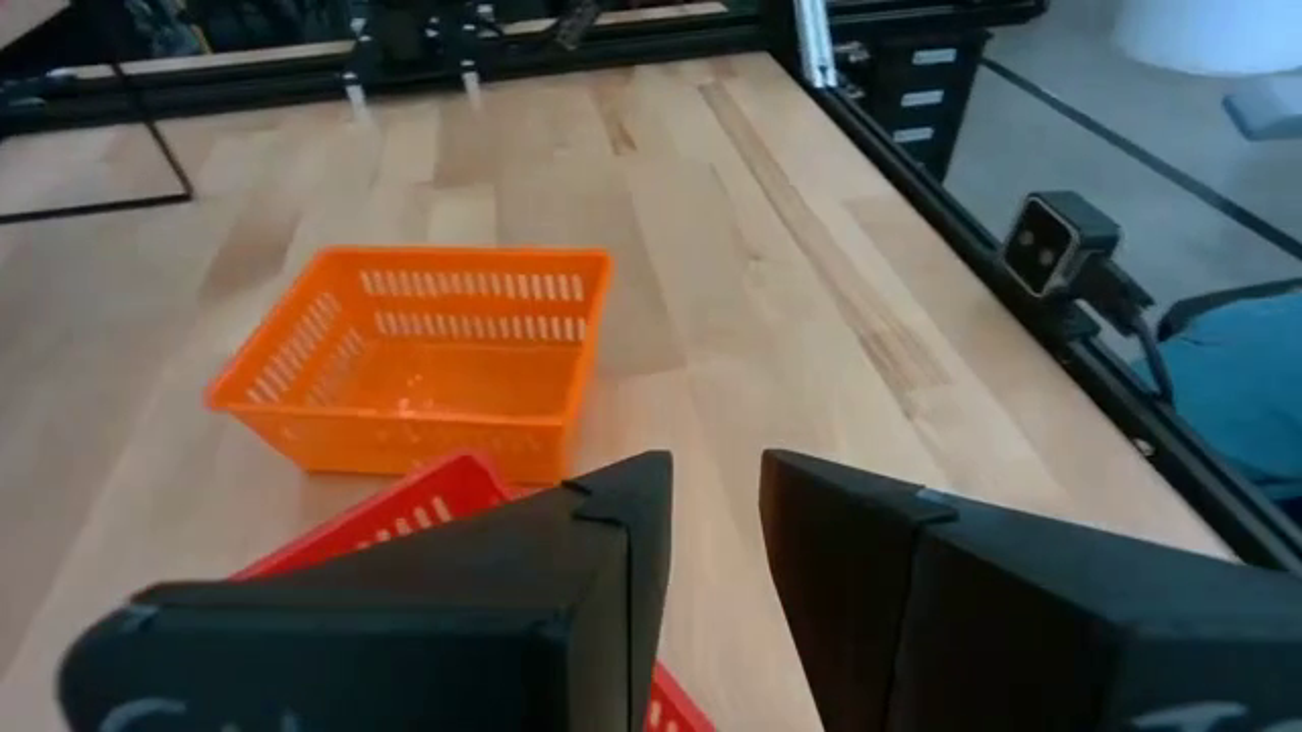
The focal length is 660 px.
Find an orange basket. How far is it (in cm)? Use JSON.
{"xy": [418, 354], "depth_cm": 36.6}
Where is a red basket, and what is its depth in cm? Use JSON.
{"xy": [450, 491], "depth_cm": 23.8}
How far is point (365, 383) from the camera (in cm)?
35.0
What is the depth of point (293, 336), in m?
0.318
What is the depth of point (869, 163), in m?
0.525
